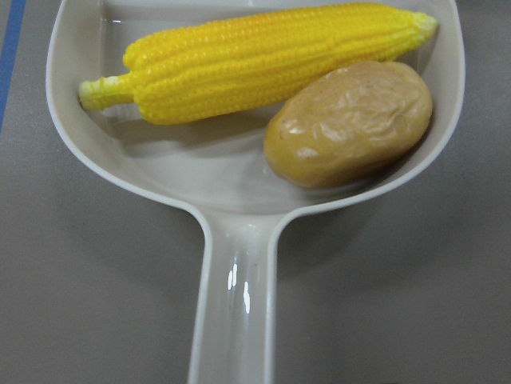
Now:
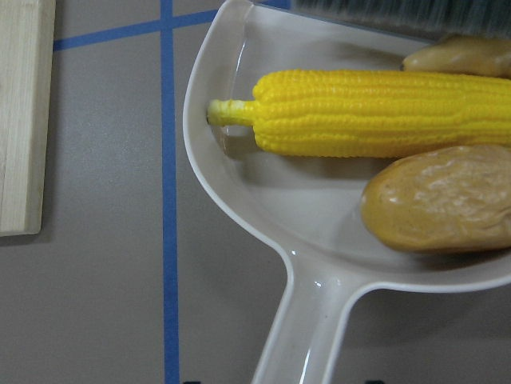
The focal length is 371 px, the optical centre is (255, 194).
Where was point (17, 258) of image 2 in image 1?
out of view
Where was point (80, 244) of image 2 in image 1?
out of view
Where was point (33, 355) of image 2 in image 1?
out of view
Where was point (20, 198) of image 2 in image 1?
out of view
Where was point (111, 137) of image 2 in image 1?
out of view
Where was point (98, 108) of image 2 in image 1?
out of view
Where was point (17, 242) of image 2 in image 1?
out of view
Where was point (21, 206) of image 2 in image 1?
out of view
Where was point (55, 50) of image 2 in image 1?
out of view
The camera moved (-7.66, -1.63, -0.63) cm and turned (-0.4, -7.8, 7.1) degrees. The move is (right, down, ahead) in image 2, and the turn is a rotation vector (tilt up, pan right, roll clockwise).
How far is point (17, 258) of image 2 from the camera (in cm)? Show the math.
Same point in image 1: out of view, so can't triangulate
Depth by eye ≈ 27.1 cm
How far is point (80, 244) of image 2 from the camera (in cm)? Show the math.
Same point in image 1: out of view, so can't triangulate
Depth by eye ≈ 26.5 cm
